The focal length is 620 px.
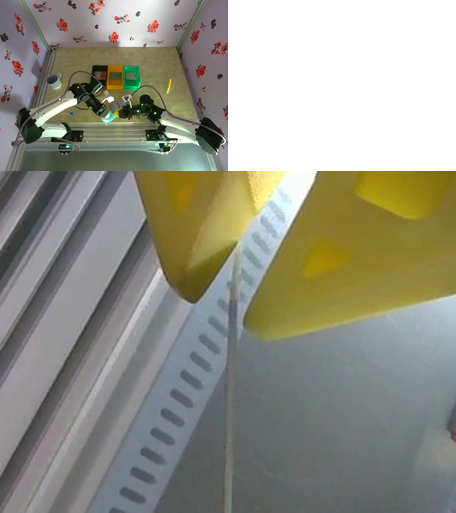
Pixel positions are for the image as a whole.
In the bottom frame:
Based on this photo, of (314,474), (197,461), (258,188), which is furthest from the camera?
(314,474)

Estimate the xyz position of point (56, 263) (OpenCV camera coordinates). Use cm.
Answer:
(-7.4, -3.4, 26.4)

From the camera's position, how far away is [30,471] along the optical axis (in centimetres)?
27.0

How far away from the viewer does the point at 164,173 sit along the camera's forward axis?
0.282 ft

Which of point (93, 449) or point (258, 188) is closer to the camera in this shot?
point (258, 188)

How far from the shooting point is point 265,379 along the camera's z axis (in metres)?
0.370

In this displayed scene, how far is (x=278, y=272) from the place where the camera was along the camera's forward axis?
3.34 inches

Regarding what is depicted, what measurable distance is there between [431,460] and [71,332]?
1.222 feet

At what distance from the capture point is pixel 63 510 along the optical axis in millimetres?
284

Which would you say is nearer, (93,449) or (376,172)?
(376,172)

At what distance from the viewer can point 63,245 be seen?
266 mm

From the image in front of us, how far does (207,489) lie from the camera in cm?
34.9

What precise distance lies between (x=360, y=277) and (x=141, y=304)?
223 mm

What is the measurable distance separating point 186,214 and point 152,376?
227mm

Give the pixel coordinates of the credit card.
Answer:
(231,417)

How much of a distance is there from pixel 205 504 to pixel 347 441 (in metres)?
0.135

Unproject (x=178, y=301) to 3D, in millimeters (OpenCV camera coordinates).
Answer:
(-25, -21, 313)

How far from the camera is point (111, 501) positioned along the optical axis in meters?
0.302
